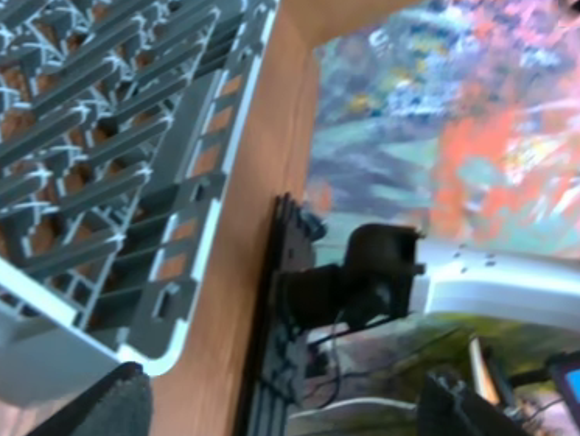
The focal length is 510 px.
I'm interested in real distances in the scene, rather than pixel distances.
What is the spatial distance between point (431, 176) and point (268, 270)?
0.639m

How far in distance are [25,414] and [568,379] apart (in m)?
1.323

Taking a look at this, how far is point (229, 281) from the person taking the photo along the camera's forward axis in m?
0.504

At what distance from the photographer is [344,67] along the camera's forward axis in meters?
0.944

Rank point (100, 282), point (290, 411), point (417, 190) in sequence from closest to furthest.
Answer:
point (100, 282)
point (290, 411)
point (417, 190)

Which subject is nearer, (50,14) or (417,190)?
(50,14)

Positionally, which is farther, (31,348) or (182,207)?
(182,207)

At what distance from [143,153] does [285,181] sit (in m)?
0.288

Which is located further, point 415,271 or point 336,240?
point 336,240

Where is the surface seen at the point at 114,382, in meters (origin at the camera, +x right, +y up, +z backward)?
(-0.029, -0.027, -0.082)

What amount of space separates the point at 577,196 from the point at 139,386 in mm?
1180

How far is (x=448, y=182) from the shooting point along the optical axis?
3.591 feet

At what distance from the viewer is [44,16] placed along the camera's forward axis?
36.4 cm

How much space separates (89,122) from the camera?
37.1 centimetres

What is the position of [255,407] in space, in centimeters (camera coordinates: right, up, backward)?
(-3.1, -16.9, -45.5)

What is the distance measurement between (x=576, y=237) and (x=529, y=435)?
4.094ft

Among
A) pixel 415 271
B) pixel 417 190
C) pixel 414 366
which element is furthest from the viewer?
pixel 414 366

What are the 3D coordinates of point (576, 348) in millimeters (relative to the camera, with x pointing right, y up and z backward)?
(732, -332, -1295)

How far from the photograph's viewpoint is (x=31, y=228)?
0.302 m

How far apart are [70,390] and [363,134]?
0.856m

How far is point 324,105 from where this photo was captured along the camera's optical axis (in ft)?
3.292

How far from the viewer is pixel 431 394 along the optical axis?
90 mm

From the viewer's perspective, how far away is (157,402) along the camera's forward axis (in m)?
0.385
